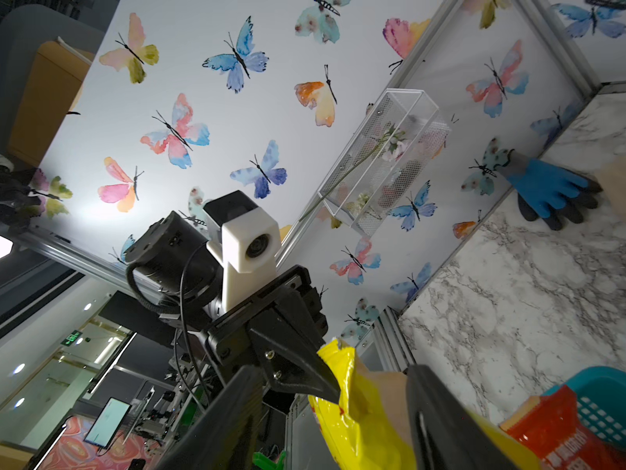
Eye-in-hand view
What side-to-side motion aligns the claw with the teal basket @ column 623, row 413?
It's 0.344 m to the right.
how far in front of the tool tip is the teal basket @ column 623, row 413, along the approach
0.126 m forward.
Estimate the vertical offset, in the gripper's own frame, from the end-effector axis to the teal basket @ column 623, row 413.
Target offset 0.223 m down.
